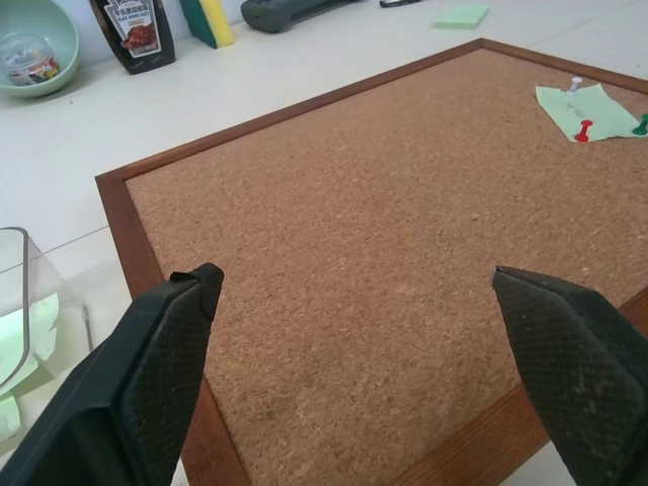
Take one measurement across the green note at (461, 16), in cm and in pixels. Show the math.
Real size ≈ 5.7 cm
Endpoints: (438, 16), (484, 16)
Apparent size = 484 − 438 = 46 px
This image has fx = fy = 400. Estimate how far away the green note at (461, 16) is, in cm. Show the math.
Distance from the camera = focal length × real size ÷ apparent size = 400 × 5.7 ÷ 46 = 49.6 cm
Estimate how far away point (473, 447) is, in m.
0.131
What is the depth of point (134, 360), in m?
0.063
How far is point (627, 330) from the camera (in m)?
0.066
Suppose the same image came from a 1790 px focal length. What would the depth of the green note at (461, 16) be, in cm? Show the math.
Distance from the camera = focal length × real size ÷ apparent size = 1790 × 5.7 ÷ 46 = 221.8 cm
